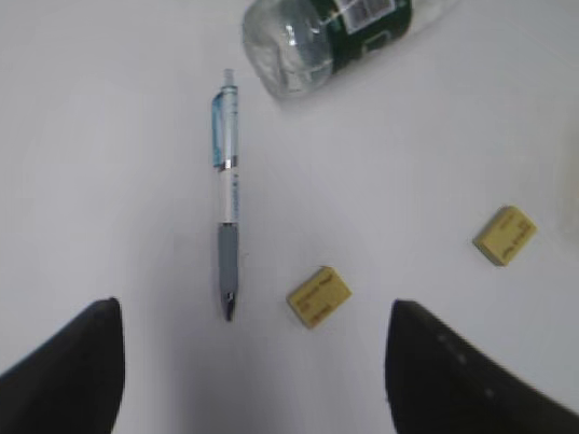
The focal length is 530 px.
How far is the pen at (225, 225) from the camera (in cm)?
31.6
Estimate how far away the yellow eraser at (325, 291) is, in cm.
30.8
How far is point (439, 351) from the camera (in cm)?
9.3
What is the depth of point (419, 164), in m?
0.332
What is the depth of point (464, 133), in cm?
33.8
